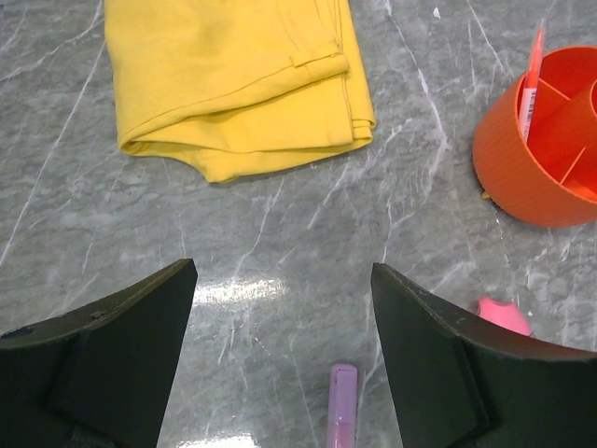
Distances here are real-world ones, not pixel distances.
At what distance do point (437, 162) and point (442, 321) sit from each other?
1.093 feet

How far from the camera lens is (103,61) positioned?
399 mm

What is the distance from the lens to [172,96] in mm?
343

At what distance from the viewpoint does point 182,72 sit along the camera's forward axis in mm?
350

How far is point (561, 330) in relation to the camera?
34.7cm

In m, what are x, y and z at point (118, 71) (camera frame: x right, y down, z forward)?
(-0.177, -0.153, 0.356)

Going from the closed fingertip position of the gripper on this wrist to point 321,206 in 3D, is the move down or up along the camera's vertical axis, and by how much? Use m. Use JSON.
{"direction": "up", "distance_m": 0.037}

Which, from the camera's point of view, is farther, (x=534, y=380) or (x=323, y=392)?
(x=323, y=392)

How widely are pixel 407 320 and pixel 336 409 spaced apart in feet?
0.784

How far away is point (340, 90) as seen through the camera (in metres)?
0.377

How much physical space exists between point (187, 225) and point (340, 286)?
0.526 ft

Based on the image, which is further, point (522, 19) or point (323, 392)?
point (522, 19)

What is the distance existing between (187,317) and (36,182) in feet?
1.046

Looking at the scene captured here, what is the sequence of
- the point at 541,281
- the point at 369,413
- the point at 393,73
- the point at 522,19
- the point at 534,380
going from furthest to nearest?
the point at 522,19
the point at 393,73
the point at 541,281
the point at 369,413
the point at 534,380

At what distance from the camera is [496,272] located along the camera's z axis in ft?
1.178

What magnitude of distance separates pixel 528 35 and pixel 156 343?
0.528 metres

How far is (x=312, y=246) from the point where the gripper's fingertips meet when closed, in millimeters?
209

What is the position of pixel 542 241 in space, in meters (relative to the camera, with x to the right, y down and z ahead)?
(0.251, 0.015, 0.370)

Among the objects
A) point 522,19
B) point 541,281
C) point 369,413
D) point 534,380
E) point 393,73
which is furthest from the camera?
point 522,19

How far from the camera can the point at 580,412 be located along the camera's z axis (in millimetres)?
45

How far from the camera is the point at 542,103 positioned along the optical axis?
321 mm

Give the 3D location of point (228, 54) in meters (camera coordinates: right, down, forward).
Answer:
(-0.070, -0.174, 0.369)

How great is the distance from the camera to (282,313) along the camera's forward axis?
1.115 ft

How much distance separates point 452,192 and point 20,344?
0.383 metres

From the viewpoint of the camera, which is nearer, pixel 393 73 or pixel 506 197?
pixel 506 197

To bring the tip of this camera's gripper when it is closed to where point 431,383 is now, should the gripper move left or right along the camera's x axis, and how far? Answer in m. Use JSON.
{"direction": "right", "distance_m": 0.038}

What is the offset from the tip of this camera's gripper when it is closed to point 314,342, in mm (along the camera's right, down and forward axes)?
(22, 88, 186)
